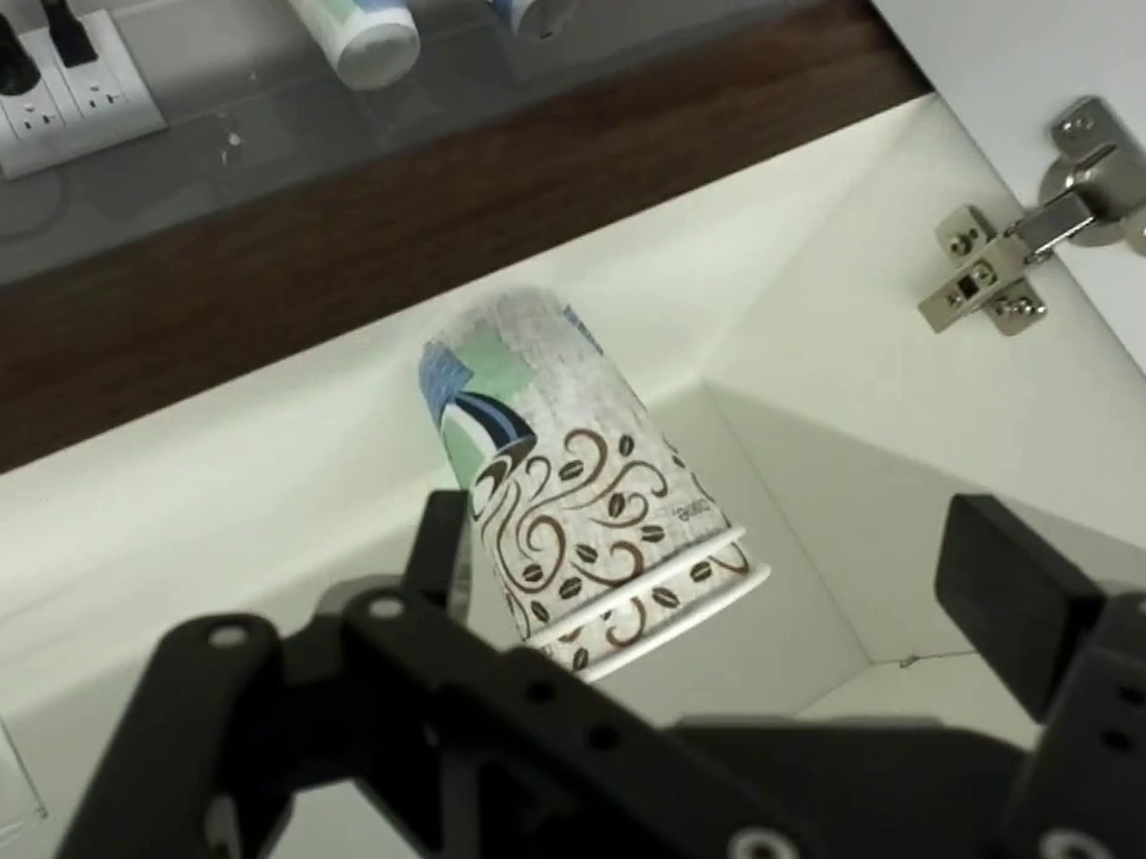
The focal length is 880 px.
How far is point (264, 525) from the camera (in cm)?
43.2
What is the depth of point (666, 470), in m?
0.282
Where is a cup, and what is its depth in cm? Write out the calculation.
Location: (658, 604)
Edges: (458, 316), (667, 640)
Size in pixels = √((667 - 458)² + (640 - 316)²) = 386 px
True size ≈ 12.5 cm
Depth = focal length × true size / size in pixels = 880 × 12.5 / 386 = 28.5 cm
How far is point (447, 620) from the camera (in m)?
0.112
